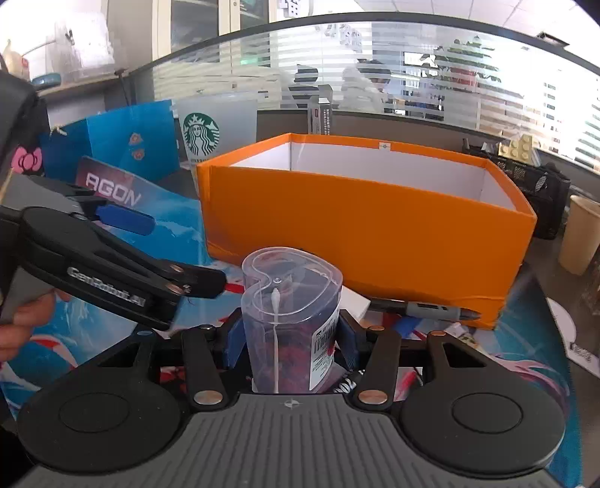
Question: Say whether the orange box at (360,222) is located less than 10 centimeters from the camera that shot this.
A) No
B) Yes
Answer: A) No

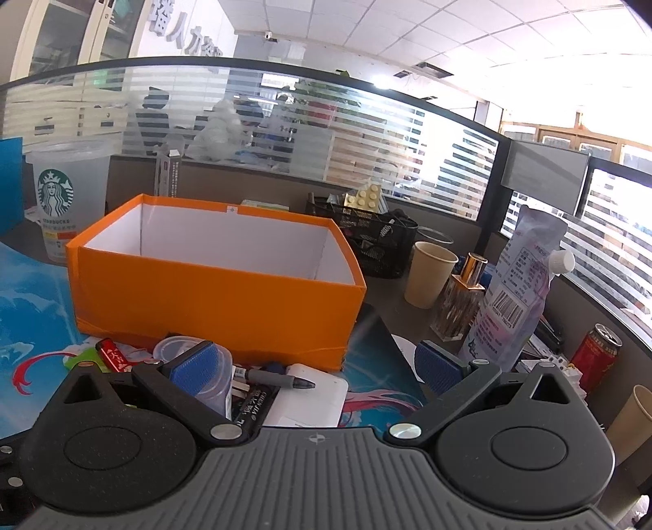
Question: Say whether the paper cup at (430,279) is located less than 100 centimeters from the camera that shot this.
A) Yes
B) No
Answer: A) Yes

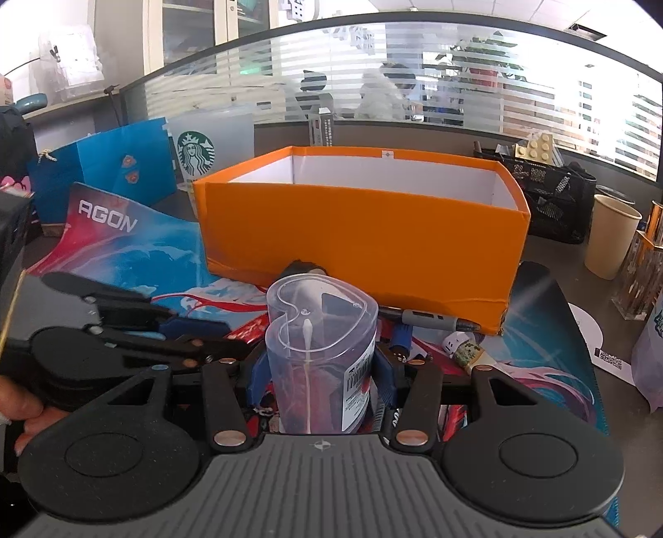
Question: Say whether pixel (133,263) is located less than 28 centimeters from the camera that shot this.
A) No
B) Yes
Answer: A) No

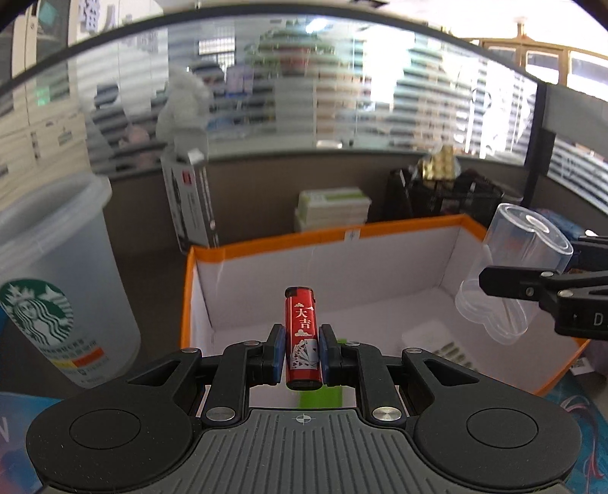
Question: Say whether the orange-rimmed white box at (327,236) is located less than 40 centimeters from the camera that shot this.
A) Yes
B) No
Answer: A) Yes

